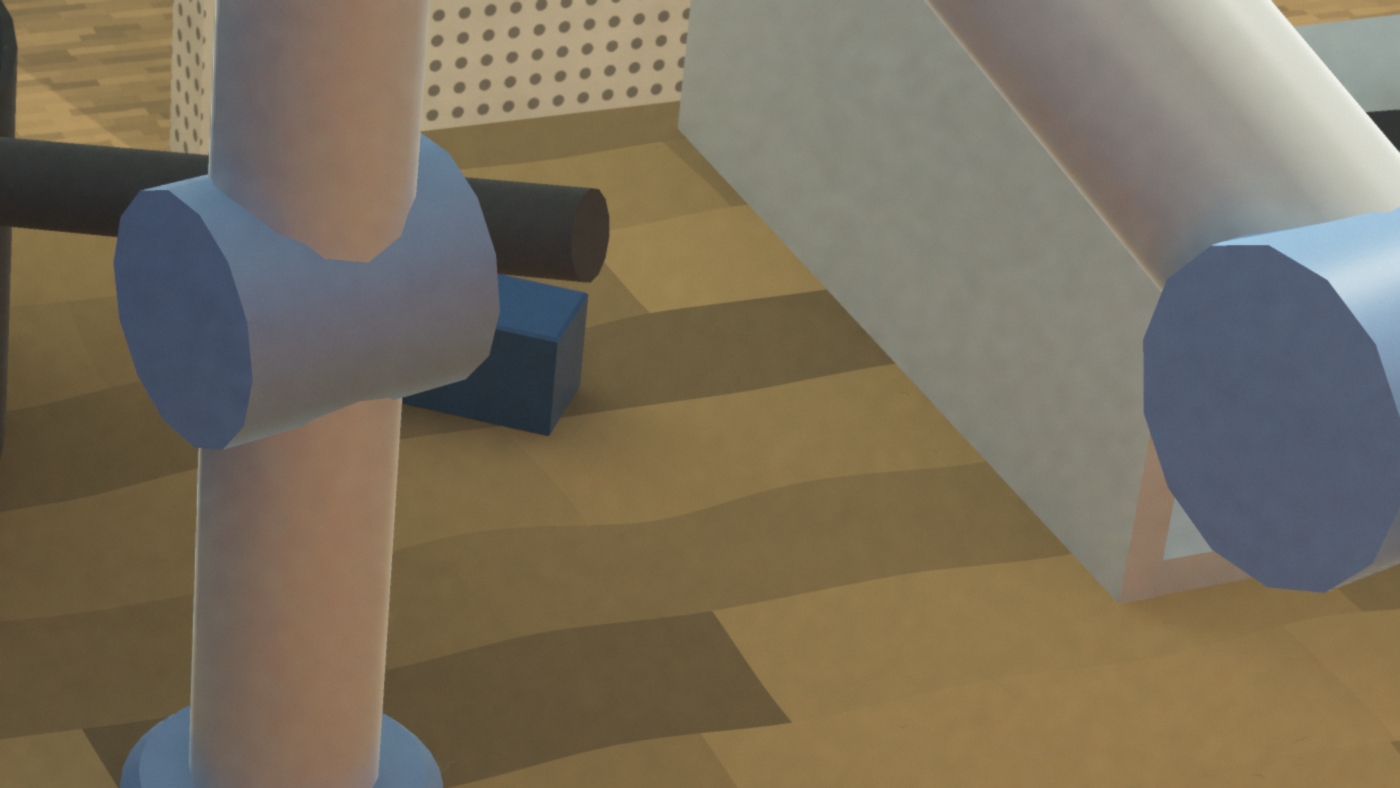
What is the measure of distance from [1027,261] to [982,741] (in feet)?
0.481

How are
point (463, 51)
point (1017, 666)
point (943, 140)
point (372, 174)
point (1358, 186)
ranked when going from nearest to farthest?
point (1358, 186)
point (372, 174)
point (1017, 666)
point (943, 140)
point (463, 51)

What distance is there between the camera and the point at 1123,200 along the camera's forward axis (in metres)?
0.576

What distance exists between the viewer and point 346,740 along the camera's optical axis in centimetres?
80.4

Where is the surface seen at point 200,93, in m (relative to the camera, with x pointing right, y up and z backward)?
(-0.323, 0.194, -2.401)

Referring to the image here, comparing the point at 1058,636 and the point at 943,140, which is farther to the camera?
the point at 943,140

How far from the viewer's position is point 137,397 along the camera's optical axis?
1024 millimetres

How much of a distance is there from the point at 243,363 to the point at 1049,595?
31.6cm

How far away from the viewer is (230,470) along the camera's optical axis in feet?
2.517

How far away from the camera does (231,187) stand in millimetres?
736

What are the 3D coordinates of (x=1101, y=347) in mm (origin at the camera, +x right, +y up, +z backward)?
(105, 12, -971)

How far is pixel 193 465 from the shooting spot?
99.7cm

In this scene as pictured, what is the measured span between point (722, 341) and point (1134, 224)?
1.672 ft

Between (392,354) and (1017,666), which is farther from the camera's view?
(1017,666)

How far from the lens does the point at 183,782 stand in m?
0.819

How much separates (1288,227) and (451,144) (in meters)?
0.638

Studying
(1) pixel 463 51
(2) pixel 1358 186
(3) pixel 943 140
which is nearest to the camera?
(2) pixel 1358 186

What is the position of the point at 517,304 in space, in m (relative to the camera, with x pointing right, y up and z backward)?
(-0.050, 0.025, -1.025)

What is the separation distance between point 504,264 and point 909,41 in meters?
0.236

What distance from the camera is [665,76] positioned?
2.547 m

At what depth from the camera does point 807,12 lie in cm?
110.1

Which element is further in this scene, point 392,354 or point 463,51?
point 463,51

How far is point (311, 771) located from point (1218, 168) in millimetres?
311
